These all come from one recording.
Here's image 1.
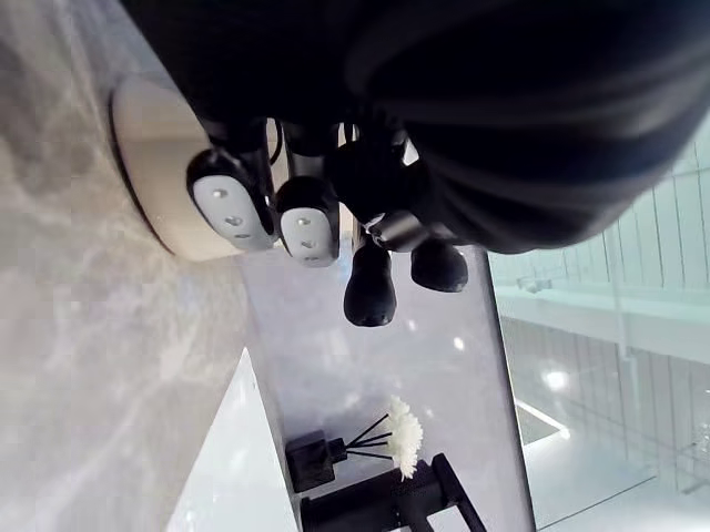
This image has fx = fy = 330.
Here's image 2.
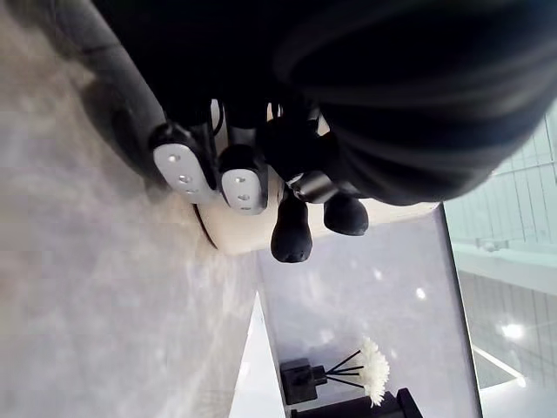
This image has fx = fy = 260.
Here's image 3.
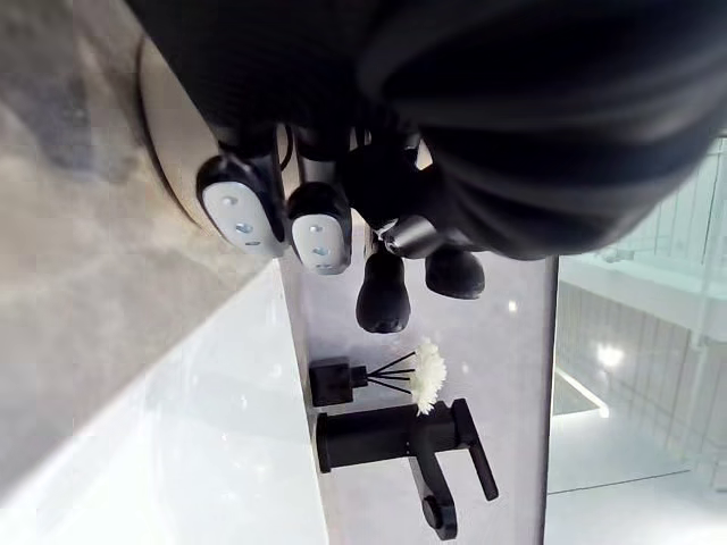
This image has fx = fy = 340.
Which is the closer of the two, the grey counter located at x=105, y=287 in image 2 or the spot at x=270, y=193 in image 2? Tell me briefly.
The grey counter located at x=105, y=287 in image 2, I think.
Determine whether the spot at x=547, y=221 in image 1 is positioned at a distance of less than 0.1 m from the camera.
Yes
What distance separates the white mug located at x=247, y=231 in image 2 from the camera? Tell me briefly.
Estimated at 0.141 m.
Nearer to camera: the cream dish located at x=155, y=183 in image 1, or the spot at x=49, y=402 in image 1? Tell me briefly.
Looks like the spot at x=49, y=402 in image 1.
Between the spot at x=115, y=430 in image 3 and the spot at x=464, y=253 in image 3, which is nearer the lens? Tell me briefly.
Looks like the spot at x=115, y=430 in image 3.
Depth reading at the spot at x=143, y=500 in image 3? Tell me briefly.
The spot at x=143, y=500 in image 3 sits about 0.081 m away.
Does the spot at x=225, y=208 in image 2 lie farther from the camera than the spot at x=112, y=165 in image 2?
Yes
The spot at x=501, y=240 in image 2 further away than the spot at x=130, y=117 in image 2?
Yes
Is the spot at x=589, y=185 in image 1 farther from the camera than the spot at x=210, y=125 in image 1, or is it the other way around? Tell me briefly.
I'd go with the spot at x=210, y=125 in image 1.
